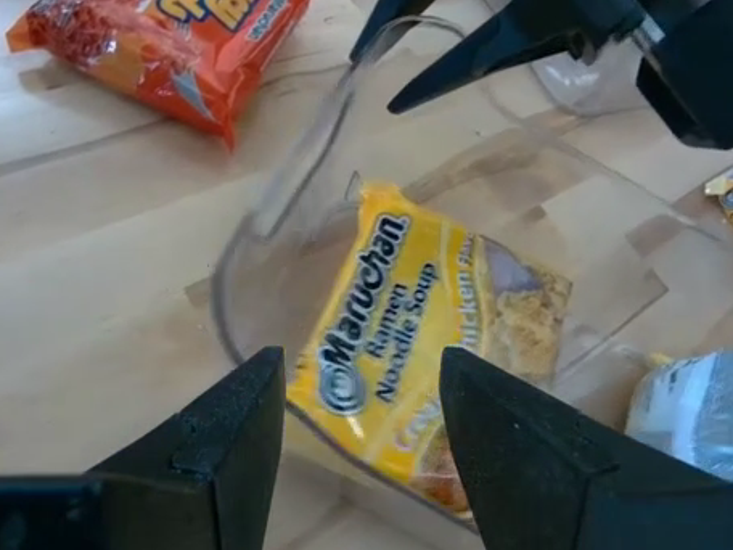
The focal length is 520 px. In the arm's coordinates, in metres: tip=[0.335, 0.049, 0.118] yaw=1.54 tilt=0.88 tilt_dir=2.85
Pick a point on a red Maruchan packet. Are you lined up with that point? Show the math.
Red Maruchan packet: pixel (174, 41)
Where the gripper would land if it went straight down: (250, 461)
Offset right in the picture ≈ -0.059 m
Offset up in the picture ≈ 0.196 m
Picture right, in the arm's axes = (cos(yaw), sin(yaw)) = (cos(1.54), sin(1.54)) = (0.031, 1.000)
Picture up, in the arm's axes = (-sin(yaw), cos(yaw)) = (-1.000, 0.031)
Move = offset right * picture right + offset up * picture up = -0.059 * (0.031, 1.000) + 0.196 * (-1.000, 0.031) = (-0.198, -0.053) m
Target = tip + move = (0.335, 0.049) + (-0.198, -0.053) = (0.137, -0.004) m
Distance to move = sqrt((-0.198)^2 + (-0.053)^2) = 0.205 m
Lined up (within 0.02 m)? 0.205 >= 0.02, so no
